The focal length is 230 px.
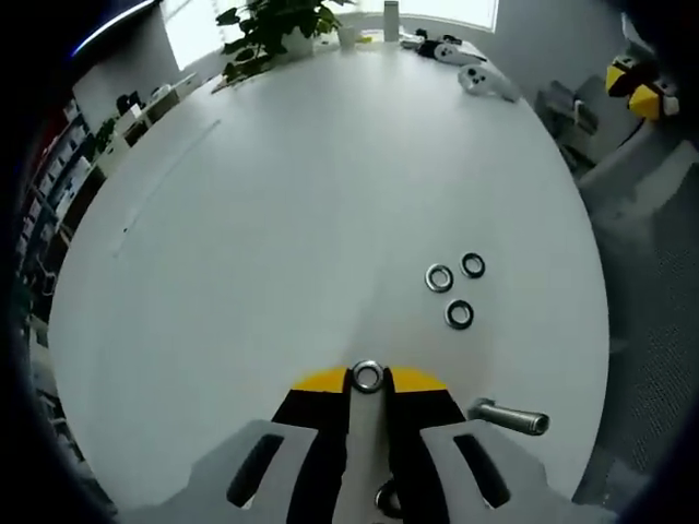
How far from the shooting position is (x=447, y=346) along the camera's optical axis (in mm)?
127

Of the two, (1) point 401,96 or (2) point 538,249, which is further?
(1) point 401,96

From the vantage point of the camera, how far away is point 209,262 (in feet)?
0.531

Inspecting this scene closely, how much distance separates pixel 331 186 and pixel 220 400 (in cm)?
18.9

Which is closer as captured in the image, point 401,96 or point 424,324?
point 424,324

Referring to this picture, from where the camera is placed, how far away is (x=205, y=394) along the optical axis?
0.376ft

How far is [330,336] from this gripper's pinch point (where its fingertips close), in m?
0.022

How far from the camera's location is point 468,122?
0.238 meters

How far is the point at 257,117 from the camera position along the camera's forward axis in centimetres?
27.6

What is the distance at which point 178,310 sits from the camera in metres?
0.143

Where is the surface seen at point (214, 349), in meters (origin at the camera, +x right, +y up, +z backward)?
(-0.106, -0.059, -0.130)

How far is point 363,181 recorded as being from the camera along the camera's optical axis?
189 mm

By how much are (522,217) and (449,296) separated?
109mm

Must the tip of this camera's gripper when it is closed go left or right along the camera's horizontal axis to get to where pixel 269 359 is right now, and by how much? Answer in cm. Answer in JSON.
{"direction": "left", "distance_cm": 5.7}

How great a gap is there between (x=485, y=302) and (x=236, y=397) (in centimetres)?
17.6

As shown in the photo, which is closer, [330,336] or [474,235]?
[330,336]

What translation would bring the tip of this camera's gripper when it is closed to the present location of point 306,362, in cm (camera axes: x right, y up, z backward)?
(-3.3, -0.8, -0.3)

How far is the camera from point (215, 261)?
0.162 metres

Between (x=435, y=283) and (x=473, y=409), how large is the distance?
8.5 cm

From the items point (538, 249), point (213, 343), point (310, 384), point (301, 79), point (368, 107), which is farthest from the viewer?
point (301, 79)

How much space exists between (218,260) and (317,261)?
0.087 metres

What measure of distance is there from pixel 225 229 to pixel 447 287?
0.185 metres

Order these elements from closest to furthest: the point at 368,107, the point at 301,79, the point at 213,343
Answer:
the point at 213,343
the point at 368,107
the point at 301,79

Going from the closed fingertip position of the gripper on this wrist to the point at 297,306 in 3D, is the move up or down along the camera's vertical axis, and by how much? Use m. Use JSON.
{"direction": "up", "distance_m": 0.024}

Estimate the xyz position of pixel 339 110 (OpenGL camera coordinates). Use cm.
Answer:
(-3.4, 20.7, -25.7)

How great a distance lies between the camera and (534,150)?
0.218m

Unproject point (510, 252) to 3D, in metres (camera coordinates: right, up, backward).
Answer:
(0.112, 0.010, -0.152)
